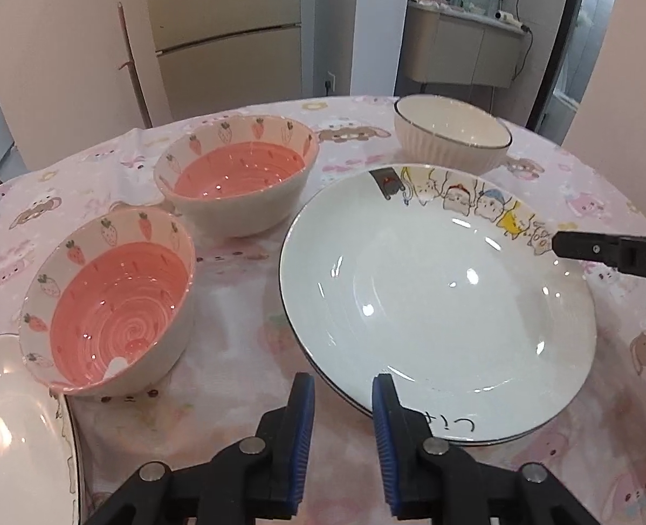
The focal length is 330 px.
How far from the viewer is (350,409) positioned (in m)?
0.16

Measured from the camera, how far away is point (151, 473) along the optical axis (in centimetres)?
5.9

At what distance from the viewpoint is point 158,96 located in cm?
117.1

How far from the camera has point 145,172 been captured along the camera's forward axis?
0.32m

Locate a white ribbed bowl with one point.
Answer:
(449,137)

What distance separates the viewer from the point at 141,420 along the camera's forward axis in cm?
14.9

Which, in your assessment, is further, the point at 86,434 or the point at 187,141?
the point at 187,141

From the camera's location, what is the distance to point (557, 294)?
189 millimetres

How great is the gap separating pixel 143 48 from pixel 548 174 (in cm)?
141.1

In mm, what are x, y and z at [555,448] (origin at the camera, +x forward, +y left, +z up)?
(140, -141, -109)

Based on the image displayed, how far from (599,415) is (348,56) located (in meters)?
1.49

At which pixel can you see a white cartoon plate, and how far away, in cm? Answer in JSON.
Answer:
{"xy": [439, 305], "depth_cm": 20.0}

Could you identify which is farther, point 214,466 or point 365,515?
point 365,515

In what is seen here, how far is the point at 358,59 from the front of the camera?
1.24 m

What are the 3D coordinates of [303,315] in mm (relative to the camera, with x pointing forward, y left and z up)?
(168, 10, -27)

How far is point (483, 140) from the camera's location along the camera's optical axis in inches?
11.70

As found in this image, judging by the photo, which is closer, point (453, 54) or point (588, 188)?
point (588, 188)

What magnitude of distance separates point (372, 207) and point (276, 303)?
98 millimetres

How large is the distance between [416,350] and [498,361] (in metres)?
0.05
